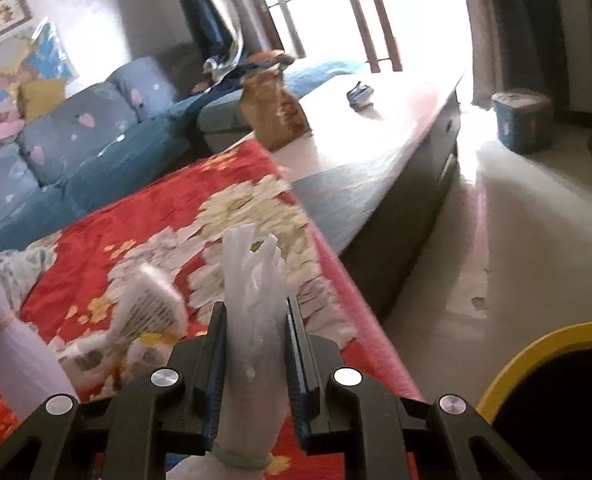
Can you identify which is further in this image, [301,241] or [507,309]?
[507,309]

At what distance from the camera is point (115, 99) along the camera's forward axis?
2.328 metres

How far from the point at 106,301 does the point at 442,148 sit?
3.712ft

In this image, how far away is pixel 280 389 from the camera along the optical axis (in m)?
0.099

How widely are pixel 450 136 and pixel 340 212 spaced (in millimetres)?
836

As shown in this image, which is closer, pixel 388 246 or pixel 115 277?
pixel 115 277

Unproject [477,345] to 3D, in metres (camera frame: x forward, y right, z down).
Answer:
(0.786, 0.483, 0.274)

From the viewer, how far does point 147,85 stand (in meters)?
2.487

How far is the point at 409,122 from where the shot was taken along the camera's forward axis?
950 mm

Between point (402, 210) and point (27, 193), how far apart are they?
95.34 inches

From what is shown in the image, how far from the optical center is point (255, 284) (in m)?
0.102

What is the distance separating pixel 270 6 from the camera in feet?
7.491

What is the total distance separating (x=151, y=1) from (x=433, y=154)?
10.287ft

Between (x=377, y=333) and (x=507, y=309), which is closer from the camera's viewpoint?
(x=377, y=333)

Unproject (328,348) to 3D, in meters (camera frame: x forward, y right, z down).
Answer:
(0.094, 0.010, 0.031)

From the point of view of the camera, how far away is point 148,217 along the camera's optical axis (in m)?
0.580

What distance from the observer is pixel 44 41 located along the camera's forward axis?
196.0cm

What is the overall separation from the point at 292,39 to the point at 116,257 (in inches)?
99.07

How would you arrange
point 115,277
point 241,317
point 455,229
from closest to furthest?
point 241,317
point 115,277
point 455,229

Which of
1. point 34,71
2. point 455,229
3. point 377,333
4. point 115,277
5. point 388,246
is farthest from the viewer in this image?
point 34,71

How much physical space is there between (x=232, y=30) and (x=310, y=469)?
2731 millimetres

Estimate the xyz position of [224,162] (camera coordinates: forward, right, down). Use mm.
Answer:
(666, -141, -155)

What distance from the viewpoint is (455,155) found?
1.412 meters
